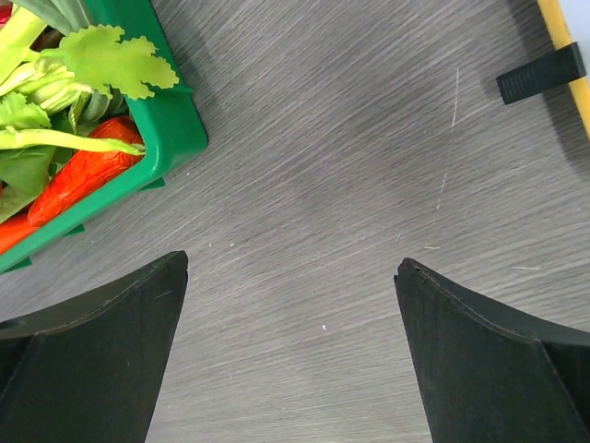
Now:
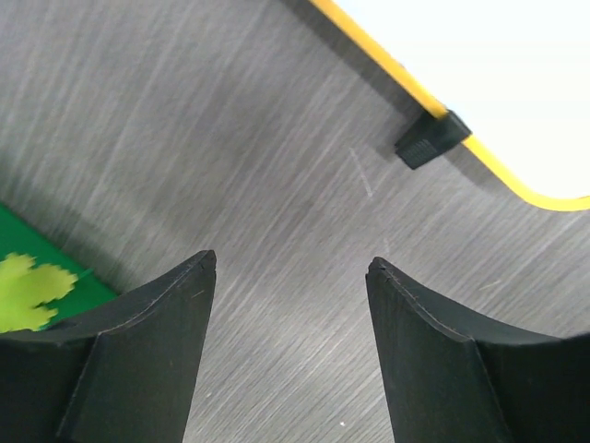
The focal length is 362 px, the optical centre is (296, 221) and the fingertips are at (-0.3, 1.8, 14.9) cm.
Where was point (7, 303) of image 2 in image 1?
[126, 68]
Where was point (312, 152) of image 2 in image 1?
[419, 59]
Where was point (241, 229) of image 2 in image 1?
[323, 108]
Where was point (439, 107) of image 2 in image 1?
[566, 40]
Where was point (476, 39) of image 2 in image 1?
out of view
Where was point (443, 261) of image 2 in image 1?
[491, 222]
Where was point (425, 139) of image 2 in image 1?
[533, 69]
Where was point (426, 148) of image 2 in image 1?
[530, 80]
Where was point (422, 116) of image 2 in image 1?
[545, 54]
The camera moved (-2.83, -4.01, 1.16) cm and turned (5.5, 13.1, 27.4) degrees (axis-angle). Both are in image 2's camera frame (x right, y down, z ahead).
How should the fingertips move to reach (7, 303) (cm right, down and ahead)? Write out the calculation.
In image 1: (126, 68)
Lens distortion: small
Without the rotation = (126, 68) rotated by (-5.5, -13.1, -27.4) degrees = (-35, 213)
Disparity in y = 213 − 303 = -90 px
Pixels from centre = 213 − 221 = -8 px
Depth = (focal length × move down − pixels from centre × move ahead) ÷ disparity = (362 × (-4.01) − (-8) × 1.16) ÷ (-90) = (-1451.62 − (-9.28)) ÷ (-90) = -1442.34 ÷ (-90) = 16.0 cm
Right of the camera = (x − centre x) × depth ÷ focal length = (7 − 296) × 16.0 ÷ 362 = -12.8 cm
Down from the camera = (y − centre y) × depth ÷ focal length = (303 − 221) × 16.0 ÷ 362 = 3.6 cm
From the fingertips = (right, down, depth) − fingertips = (-12.8, 3.6, 16.0) − (-0.3, 1.8, 14.9) = (-12.5, 1.8, 1.1) cm
Would the fingertips close on that exact spot? no
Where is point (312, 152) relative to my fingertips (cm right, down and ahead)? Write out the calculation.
In image 1: (419, 59)
Lens distortion: small
Without the rotation = (419, 59) rotated by (-5.5, -13.1, -27.4) degrees = (258, 85)
Disparity in y = 85 − 152 = -67 px
Pixels from centre = 85 − 221 = -136 px
Depth = (focal length × move down − pixels from centre × move ahead) ÷ disparity = (362 × (-4.01) − (-136) × 1.16) ÷ (-67) = (-1451.62 − (-157.76)) ÷ (-67) = -1293.86 ÷ (-67) = 19.3 cm
Right of the camera = (x − centre x) × depth ÷ focal length = (312 − 296) × 19.3 ÷ 362 = 0.9 cm
Down from the camera = (y − centre y) × depth ÷ focal length = (152 − 221) × 19.3 ÷ 362 = -3.7 cm
From the fingertips = (right, down, depth) − fingertips = (0.9, -3.7, 19.3) − (-0.3, 1.8, 14.9) = (1.2, -5.5, 4.4) cm
Would the fingertips close on that exact spot? no
